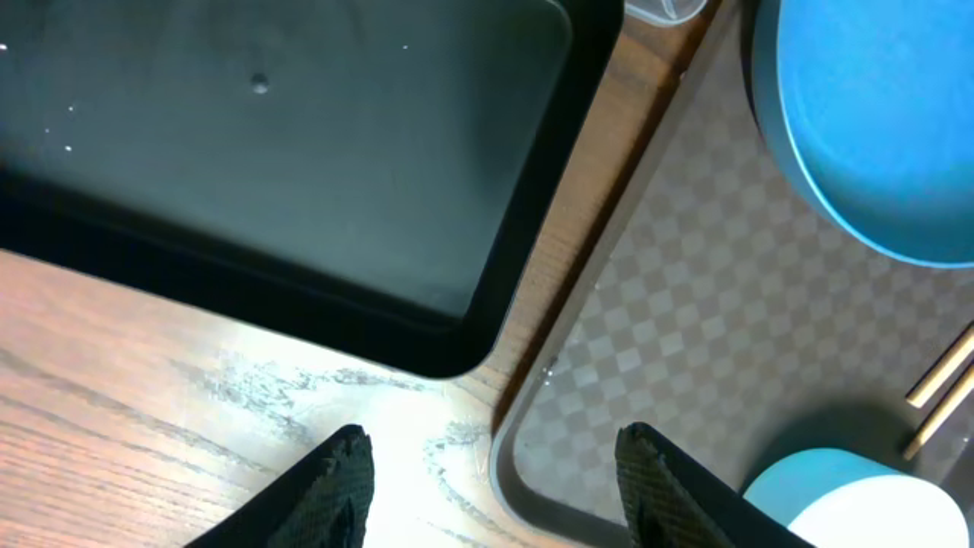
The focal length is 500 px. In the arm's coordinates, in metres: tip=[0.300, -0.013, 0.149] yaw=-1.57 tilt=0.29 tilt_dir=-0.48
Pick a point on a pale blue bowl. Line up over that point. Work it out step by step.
Pale blue bowl: pixel (863, 61)
Going straight down, the gripper lands at: (446, 280)
Error right in the image: about 0.210 m
Error up in the image: about 0.110 m
Image right, in the arm's axes = (cos(yaw), sin(yaw)) = (cos(-1.57), sin(-1.57)) = (0.001, -1.000)
Image up, in the arm's axes = (-sin(yaw), cos(yaw)) = (1.000, 0.001)
Move = error right * image right + error up * image up = 0.210 * (0.001, -1.000) + 0.110 * (1.000, 0.001) = (0.110, -0.210) m
Goal = tip + move = (0.300, -0.013) + (0.110, -0.210) = (0.410, -0.223) m
Length of the move = sqrt(0.110^2 + (-0.210)^2) = 0.237 m
Already lined up (within 0.02 m)? 0.237 >= 0.02, so no
